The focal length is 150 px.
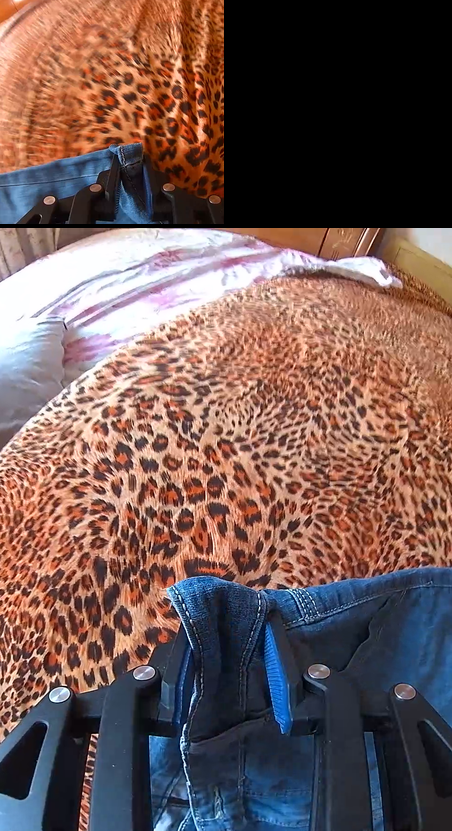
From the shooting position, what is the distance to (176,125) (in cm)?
14.8

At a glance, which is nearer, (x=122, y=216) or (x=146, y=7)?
(x=122, y=216)

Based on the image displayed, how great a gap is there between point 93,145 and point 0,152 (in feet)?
0.583

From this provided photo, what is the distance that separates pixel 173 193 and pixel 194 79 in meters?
0.143

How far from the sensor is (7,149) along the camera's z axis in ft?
0.652

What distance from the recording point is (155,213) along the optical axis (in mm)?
63

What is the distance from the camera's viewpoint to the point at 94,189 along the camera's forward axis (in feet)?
0.257

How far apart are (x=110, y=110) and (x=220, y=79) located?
0.149m

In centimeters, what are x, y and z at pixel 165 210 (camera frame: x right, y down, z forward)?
(2.6, 5.1, 6.3)

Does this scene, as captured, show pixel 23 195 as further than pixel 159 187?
Yes

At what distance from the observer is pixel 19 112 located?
22.3cm

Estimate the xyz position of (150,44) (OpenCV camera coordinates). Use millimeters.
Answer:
(56, -102, 211)

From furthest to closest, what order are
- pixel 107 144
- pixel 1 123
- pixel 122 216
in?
pixel 1 123, pixel 107 144, pixel 122 216

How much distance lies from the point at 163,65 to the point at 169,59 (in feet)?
0.041

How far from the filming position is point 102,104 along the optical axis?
7.20 inches

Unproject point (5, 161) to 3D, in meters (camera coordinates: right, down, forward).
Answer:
(-0.170, 0.075, 0.190)

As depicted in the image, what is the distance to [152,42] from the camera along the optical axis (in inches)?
8.37

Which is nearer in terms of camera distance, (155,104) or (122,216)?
(122,216)

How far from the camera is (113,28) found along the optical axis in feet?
0.826

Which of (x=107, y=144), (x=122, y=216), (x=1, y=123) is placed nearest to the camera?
(x=122, y=216)

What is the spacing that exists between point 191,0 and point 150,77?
271 mm

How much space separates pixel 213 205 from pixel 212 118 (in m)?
0.113

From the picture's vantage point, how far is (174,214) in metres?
0.056
